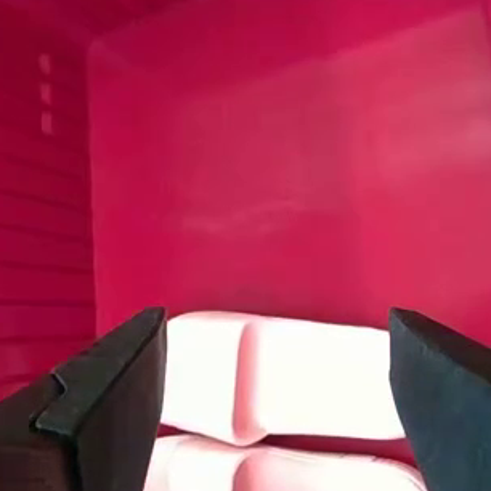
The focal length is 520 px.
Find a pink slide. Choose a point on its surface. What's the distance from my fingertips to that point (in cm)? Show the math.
Where the fingertips would meet: at (286, 334), depth ≈ 11.0 cm
Pink slide: at (268, 374), depth ≈ 39.2 cm
Ahead = object depth - fingertip depth = 39.2 - 11.0 = 28.2 cm
Right of the fingertips ≈ 1.3 cm
Down from the fingertips ≈ 7.9 cm
Straight-line distance = √(ahead² + right² + down²) = √(28.2² + 1.3² + 7.9²) = 29.3 cm
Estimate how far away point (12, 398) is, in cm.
6.7
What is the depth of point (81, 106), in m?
0.55
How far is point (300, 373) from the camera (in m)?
0.38
